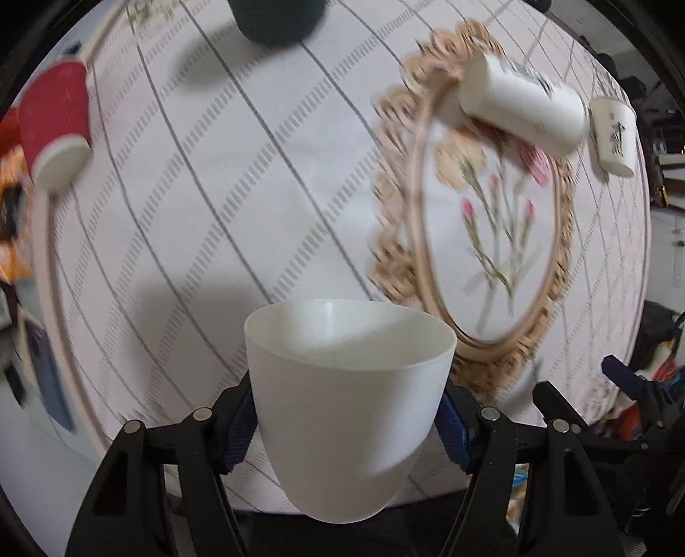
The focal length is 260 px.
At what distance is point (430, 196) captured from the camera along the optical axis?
16.7 centimetres

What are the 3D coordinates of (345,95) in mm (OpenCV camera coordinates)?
(0, -138, 151)

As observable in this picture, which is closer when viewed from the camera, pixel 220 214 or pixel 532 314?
pixel 220 214

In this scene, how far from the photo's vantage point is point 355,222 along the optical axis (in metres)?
0.174

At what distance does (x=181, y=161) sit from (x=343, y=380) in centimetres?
18.8

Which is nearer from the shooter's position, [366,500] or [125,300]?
[366,500]

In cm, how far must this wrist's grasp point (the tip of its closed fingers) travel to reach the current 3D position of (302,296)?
6.6

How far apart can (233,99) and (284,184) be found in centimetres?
8.4

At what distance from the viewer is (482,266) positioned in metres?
0.178

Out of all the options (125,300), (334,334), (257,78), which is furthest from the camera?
(125,300)

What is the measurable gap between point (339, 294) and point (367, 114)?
0.430ft

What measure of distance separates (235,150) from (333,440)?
0.593 feet

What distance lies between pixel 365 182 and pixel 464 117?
4.08 inches

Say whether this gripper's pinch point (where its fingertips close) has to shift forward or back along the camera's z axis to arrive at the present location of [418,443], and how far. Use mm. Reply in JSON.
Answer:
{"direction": "back", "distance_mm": 50}

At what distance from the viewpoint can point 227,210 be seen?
165mm

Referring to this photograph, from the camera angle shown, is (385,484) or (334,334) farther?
(334,334)

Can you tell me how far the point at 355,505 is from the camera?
0.079 metres

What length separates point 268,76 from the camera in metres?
0.144

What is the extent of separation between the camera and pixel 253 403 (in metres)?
0.091

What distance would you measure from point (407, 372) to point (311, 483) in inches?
2.29

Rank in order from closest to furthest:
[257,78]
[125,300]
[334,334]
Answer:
1. [334,334]
2. [257,78]
3. [125,300]

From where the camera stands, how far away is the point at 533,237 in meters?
0.178

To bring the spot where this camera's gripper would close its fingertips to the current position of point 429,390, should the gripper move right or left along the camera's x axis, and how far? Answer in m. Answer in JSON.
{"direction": "right", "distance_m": 0.026}

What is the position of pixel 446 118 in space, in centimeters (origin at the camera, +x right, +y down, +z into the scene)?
(7.8, -13.0, 15.9)

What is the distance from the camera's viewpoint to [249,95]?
145 millimetres

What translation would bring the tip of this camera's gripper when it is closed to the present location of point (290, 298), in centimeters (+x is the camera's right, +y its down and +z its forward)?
(-3.9, -2.8, 5.2)

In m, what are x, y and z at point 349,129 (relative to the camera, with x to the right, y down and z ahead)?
(0.003, -0.109, 0.156)
